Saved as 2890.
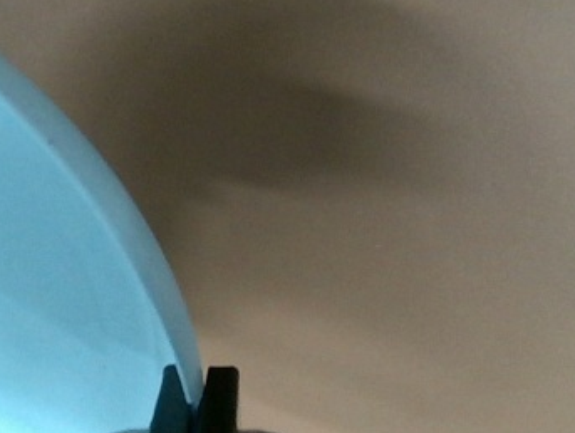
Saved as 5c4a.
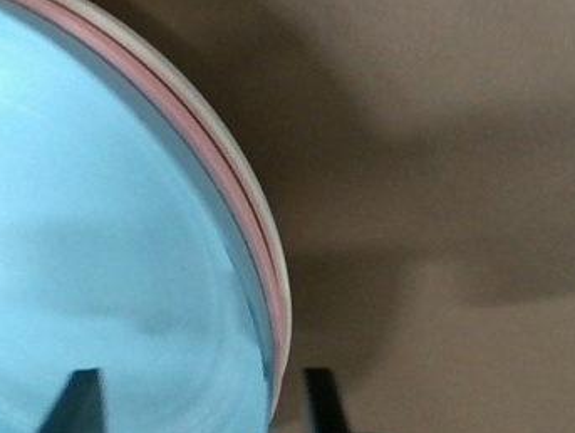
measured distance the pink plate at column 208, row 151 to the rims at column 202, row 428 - 97 millimeters
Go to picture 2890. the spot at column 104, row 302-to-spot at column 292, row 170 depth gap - 69 millimeters
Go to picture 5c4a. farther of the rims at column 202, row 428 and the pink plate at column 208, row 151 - the rims
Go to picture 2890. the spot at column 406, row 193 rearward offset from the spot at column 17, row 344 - 33 millimeters
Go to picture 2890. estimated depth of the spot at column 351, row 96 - 220 millimeters
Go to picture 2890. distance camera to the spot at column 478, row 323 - 258 millimeters
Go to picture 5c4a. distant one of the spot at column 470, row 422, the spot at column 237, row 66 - the spot at column 470, row 422
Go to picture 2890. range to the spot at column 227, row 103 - 236 millimeters
